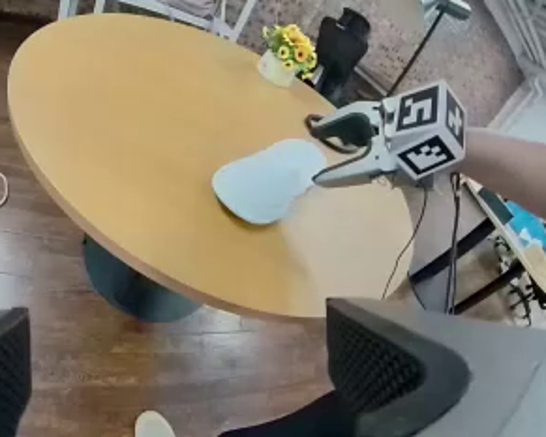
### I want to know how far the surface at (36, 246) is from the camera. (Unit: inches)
32.8 in

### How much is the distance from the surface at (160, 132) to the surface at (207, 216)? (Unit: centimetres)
17.2 cm

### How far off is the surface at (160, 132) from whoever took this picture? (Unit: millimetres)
416 mm

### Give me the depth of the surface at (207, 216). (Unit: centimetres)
36.9 cm

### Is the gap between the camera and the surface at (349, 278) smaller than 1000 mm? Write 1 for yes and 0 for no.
1

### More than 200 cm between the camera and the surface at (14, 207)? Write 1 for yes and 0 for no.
0

